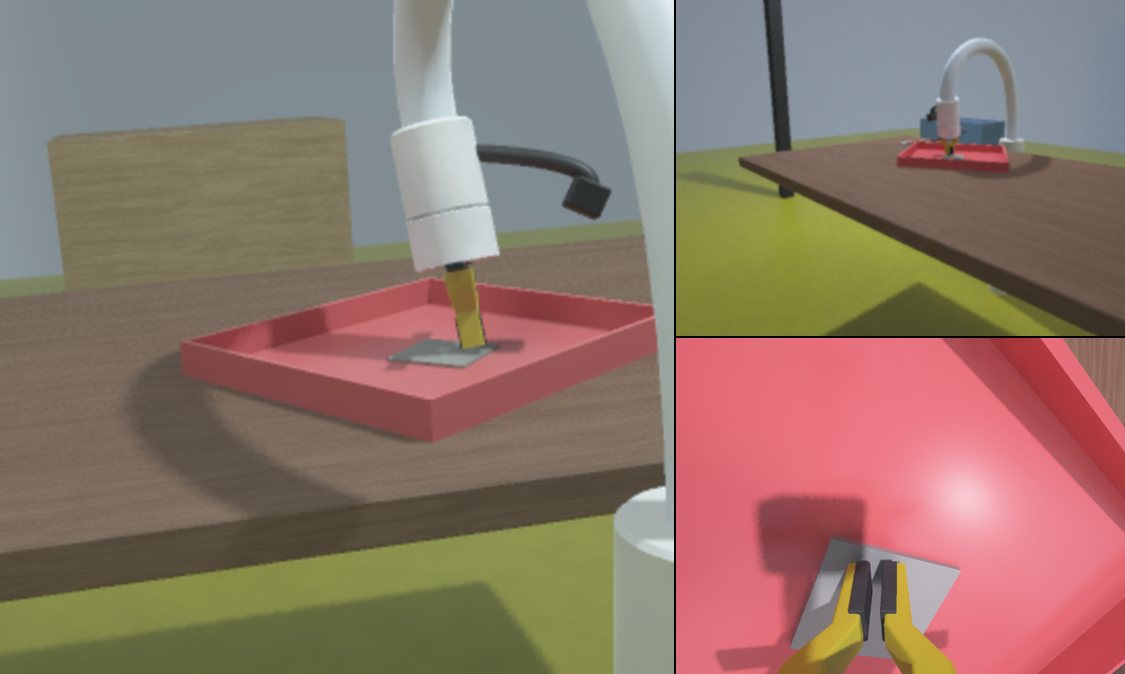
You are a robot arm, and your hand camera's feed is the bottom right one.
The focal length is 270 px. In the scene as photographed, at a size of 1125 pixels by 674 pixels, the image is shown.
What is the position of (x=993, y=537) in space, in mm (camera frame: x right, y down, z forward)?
(47, 16, 138)

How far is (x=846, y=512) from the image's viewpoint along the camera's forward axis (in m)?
0.12

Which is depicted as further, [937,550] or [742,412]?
[937,550]

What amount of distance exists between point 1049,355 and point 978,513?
68mm

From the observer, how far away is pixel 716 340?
0.270 feet

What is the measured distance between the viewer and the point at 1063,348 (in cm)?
8.0

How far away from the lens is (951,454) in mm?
114

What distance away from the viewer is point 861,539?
0.401 ft

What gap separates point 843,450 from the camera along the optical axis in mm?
104

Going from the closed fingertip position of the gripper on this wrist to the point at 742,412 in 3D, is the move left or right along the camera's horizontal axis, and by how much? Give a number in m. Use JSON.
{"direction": "left", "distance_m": 0.043}

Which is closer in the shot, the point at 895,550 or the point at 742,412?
the point at 742,412

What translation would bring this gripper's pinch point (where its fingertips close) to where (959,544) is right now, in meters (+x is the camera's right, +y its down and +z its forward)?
(0.039, -0.013, 0.011)

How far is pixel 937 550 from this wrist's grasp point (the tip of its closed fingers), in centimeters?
3.2

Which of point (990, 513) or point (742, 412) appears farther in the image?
point (990, 513)

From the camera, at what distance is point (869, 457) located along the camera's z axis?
0.351 ft

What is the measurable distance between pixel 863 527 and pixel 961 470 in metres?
0.05

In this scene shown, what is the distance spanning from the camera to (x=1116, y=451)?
0.343 feet

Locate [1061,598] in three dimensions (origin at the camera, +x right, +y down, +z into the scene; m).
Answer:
(0.099, 0.057, 0.169)

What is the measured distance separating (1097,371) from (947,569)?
10.8cm

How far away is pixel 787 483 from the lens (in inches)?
4.13

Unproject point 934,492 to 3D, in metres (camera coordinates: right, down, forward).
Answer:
(0.015, -0.006, 0.120)

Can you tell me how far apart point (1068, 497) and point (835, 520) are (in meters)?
0.11

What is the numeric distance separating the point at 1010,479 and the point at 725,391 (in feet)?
0.38
